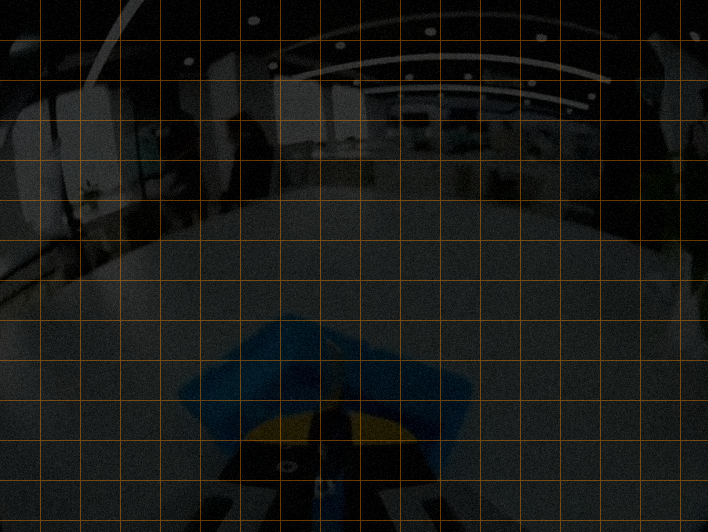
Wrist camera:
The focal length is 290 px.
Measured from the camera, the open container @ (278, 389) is 232 millimetres away.
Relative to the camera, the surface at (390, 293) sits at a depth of 384 millimetres.
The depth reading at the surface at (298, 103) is 4329 millimetres.
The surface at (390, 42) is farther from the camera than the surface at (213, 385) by 3109 millimetres.
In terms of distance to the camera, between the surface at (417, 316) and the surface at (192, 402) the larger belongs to the surface at (417, 316).
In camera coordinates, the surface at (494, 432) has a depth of 183 millimetres.
